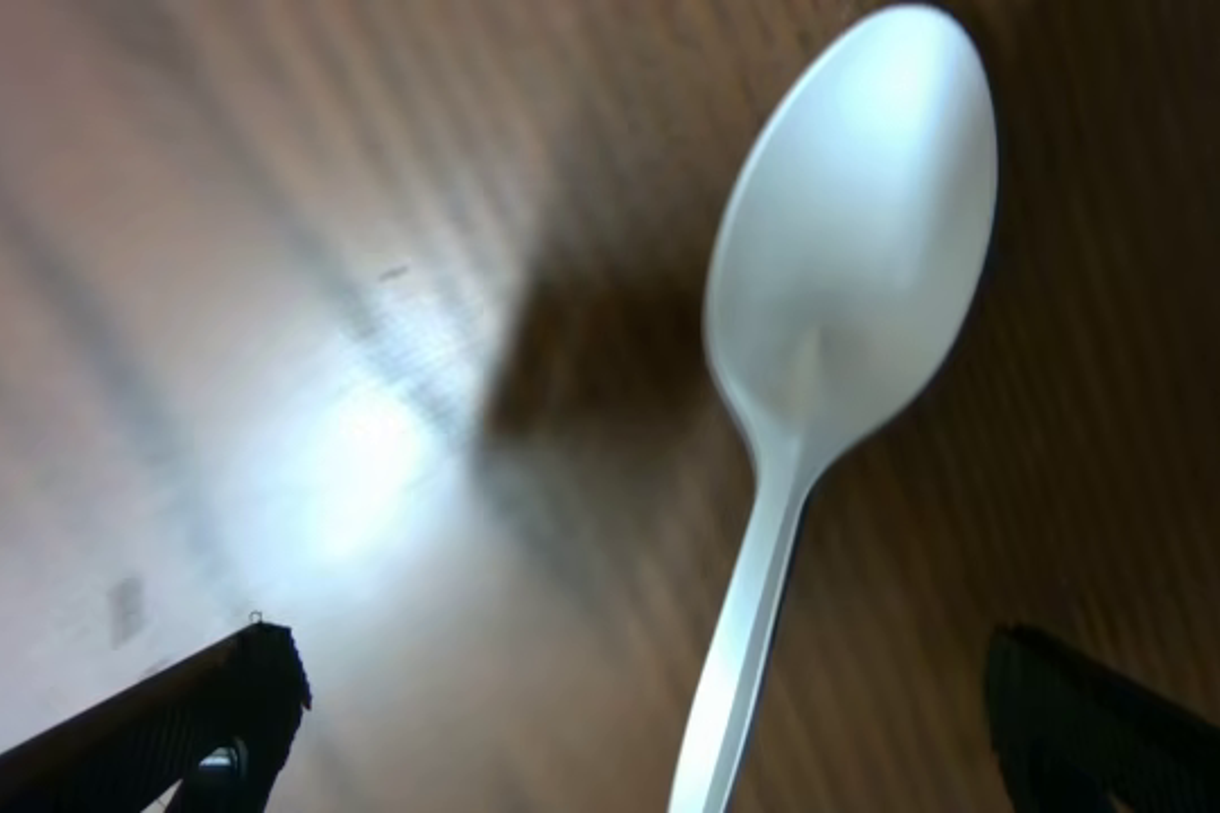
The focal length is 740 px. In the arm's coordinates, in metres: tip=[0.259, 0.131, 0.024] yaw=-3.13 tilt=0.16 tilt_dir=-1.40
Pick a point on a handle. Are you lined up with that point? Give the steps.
Handle: pixel (721, 719)
Spot straight below the gripper: (635, 535)
Offset right in the image ≈ 0.018 m
Offset up in the image ≈ -0.038 m
Image right, in the arm's axes = (cos(yaw), sin(yaw)) = (cos(-3.13), sin(-3.13)) = (-1.000, -0.012)
Image up, in the arm's axes = (-sin(yaw), cos(yaw)) = (0.012, -1.000)
Move = offset right · image right + offset up · image up = 0.018 · (-1.000, -0.012) + (-0.038) · (0.012, -1.000) = (-0.018, 0.038) m
Goal = tip + move = (0.259, 0.131) + (-0.018, 0.038) = (0.241, 0.169) m
Distance to move = √((-0.018)² + 0.038²) = 0.042 m
Lined up (within 0.02 m)? 0.042 ≥ 0.02, so no
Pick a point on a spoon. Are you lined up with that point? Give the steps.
Spoon: pixel (850, 247)
Spot straight below the gripper: (635, 535)
Offset right in the image ≈ 0.031 m
Offset up in the image ≈ 0.052 m
Image right, in the arm's axes = (cos(yaw), sin(yaw)) = (cos(-3.13), sin(-3.13)) = (-1.000, -0.012)
Image up, in the arm's axes = (-sin(yaw), cos(yaw)) = (0.012, -1.000)
Move = offset right · image right + offset up · image up = 0.031 · (-1.000, -0.012) + 0.052 · (0.012, -1.000) = (-0.030, -0.052) m
Goal = tip + move = (0.259, 0.131) + (-0.030, -0.052) = (0.229, 0.079) m
Distance to move = √((-0.030)² + (-0.052)²) = 0.060 m
Lined up (within 0.02 m)? 0.060 ≥ 0.02, so no
